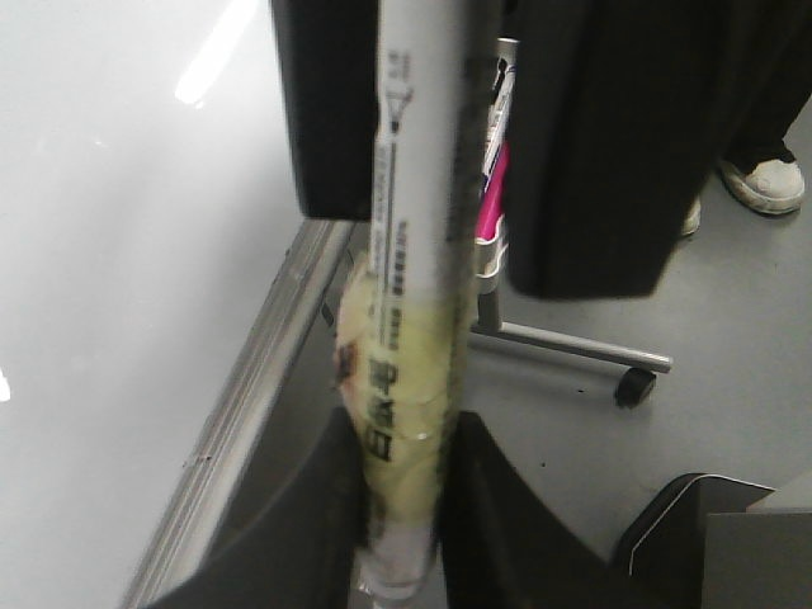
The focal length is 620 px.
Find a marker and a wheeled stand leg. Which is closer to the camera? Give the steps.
Marker: at (418, 254), depth ≈ 8.4 cm
Wheeled stand leg: at (622, 382), depth ≈ 99.7 cm
Depths: 8.4 < 99.7
Closer to the camera: marker
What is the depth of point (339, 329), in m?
0.099
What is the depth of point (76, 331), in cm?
17.5
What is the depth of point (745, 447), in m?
0.954
